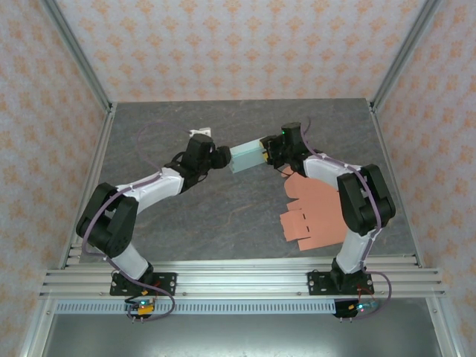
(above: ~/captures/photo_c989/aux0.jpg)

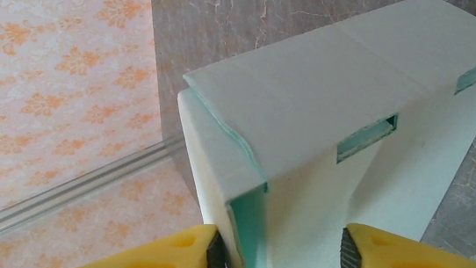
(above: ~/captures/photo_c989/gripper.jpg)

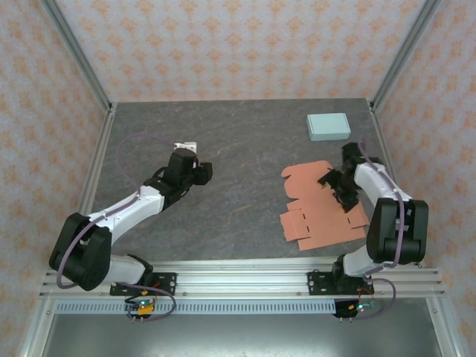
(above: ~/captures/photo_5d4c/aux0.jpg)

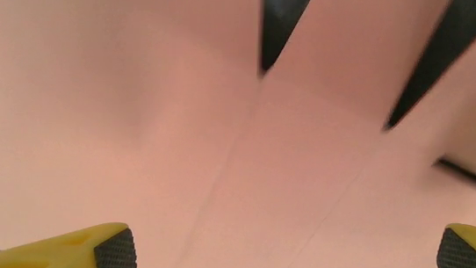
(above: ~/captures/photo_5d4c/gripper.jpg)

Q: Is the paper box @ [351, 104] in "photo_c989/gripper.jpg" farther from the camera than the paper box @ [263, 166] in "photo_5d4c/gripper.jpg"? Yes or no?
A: No
